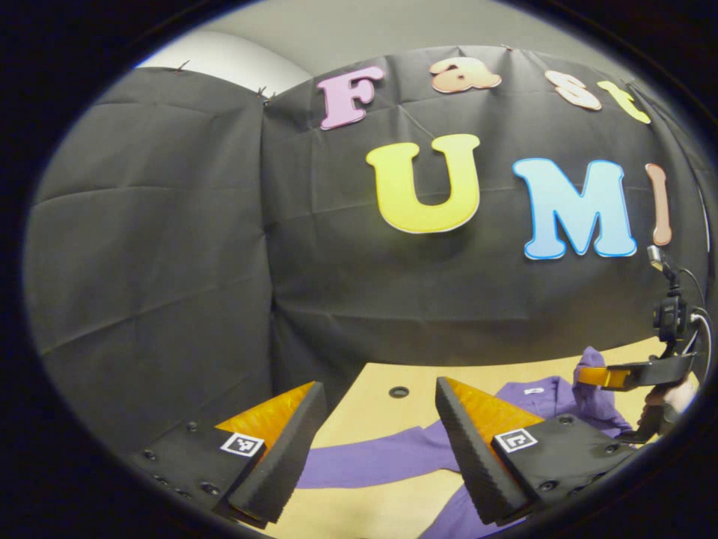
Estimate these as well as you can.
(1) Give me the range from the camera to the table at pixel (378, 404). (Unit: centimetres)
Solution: Roughly 53.5 cm.
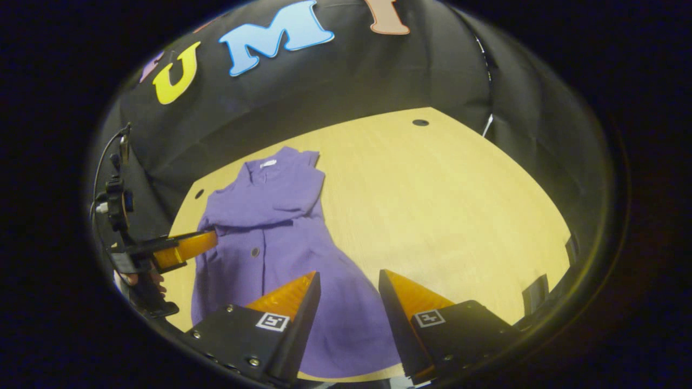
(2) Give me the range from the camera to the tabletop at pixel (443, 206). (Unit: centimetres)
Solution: Roughly 26.7 cm.
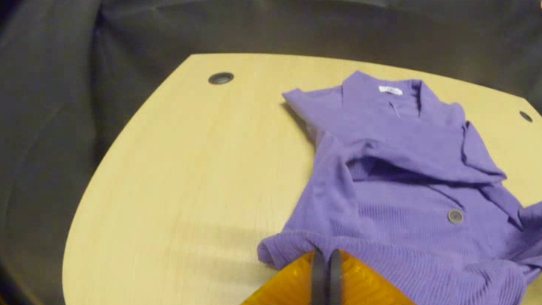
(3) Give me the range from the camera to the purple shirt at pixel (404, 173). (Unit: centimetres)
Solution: Roughly 26.5 cm.
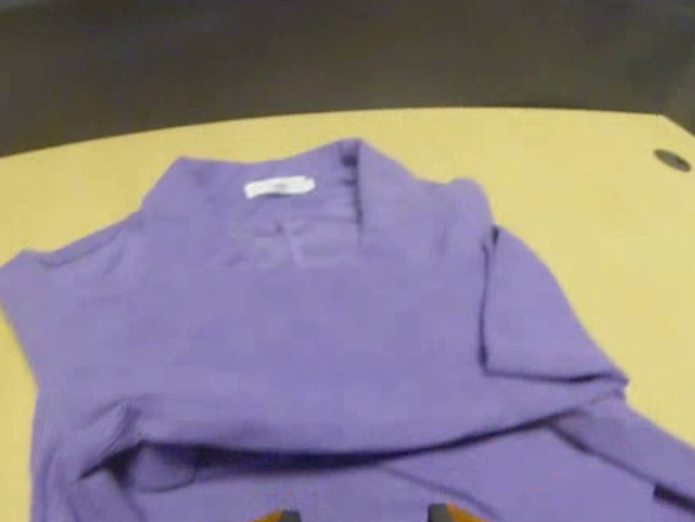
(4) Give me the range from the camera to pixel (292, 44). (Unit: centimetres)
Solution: Roughly 49.3 cm.
